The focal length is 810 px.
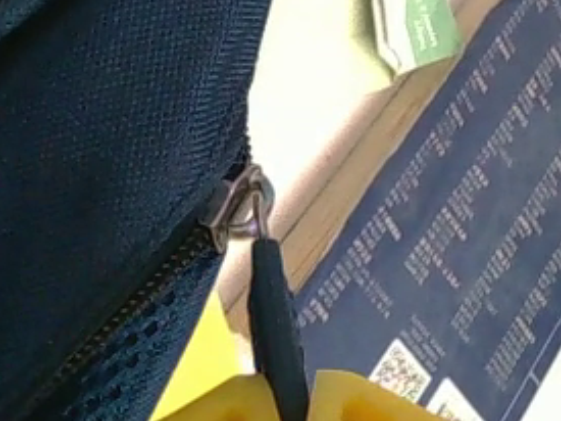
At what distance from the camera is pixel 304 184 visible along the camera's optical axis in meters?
0.256

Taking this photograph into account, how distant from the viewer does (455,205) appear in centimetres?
27.9

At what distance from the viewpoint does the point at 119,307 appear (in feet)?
0.442

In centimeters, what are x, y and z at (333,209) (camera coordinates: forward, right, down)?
(25.1, 1.7, -0.1)

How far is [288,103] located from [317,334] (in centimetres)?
7.1

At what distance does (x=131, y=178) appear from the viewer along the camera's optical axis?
0.135 m

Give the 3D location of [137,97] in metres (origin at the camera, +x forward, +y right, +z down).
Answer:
(0.136, -0.024, -0.019)

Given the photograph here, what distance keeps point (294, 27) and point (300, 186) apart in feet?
0.164

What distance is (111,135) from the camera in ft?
0.445

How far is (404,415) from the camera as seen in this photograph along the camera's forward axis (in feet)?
0.273

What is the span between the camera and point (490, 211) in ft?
0.954

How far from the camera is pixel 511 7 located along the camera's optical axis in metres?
0.284

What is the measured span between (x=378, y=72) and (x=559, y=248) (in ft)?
0.361

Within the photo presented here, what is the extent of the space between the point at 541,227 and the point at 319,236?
109mm

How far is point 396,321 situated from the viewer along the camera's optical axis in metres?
0.269

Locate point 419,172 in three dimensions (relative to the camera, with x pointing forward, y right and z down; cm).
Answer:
(26.5, 4.6, -1.3)

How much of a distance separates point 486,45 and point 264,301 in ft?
0.682
